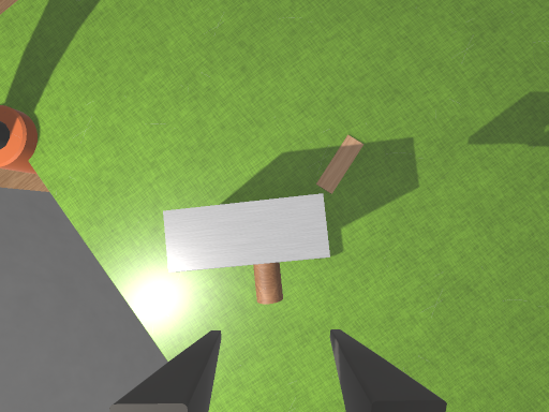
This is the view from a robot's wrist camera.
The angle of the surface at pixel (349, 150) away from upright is 90 deg.
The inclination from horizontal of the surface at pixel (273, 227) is 0 deg.
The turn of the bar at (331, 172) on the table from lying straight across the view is 57 deg.
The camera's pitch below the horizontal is 86 deg.
